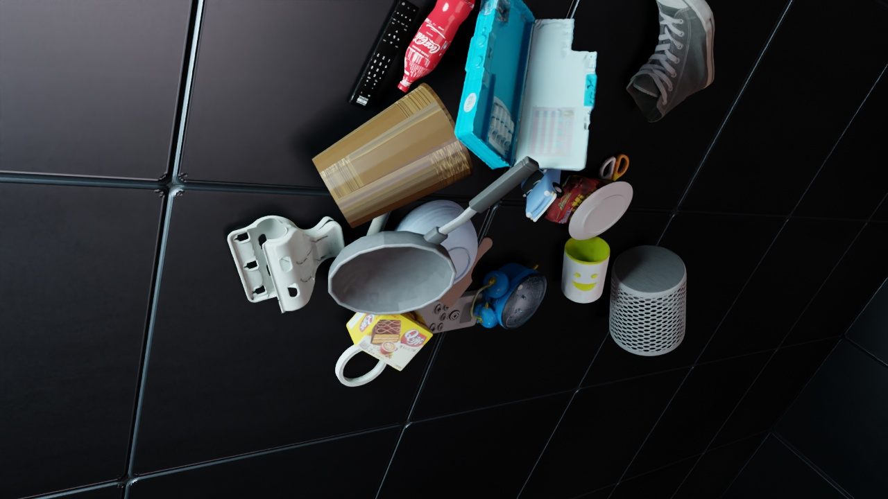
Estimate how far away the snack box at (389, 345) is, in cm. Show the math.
Edge pixels: (355, 313), (415, 354)
Actual size parallel to the image plane ≈ 11.7 cm
Size in the image = √((415 - 355)² + (354 - 313)²) = 73 px
Focal length ≈ 640 px
Depth = focal length × actual size / size in the image = 640 × 11.7 / 73 = 102.6 cm
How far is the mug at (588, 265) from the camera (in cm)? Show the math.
Edge pixels: (586, 239), (586, 303)
Actual size parallel to the image plane ≈ 12.2 cm
Size in the image = 303 - 239 = 64 px
Depth = focal length × actual size / size in the image = 640 × 12.2 / 64 = 122.0 cm
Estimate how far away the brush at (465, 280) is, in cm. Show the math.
Edge pixels: (492, 240), (444, 306)
Actual size parallel to the image plane ≈ 13.7 cm
Size in the image = √((492 - 444)² + (306 - 240)²) = 82 px
Depth = focal length × actual size / size in the image = 640 × 13.7 / 82 = 106.9 cm
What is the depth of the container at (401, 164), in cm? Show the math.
Edge pixels: (331, 196), (454, 123)
Actual size parallel to the image plane ≈ 18.1 cm
Size in the image = √((454 - 331)² + (196 - 123)²) = 143 px
Depth = focal length × actual size / size in the image = 640 × 18.1 / 143 = 81.0 cm
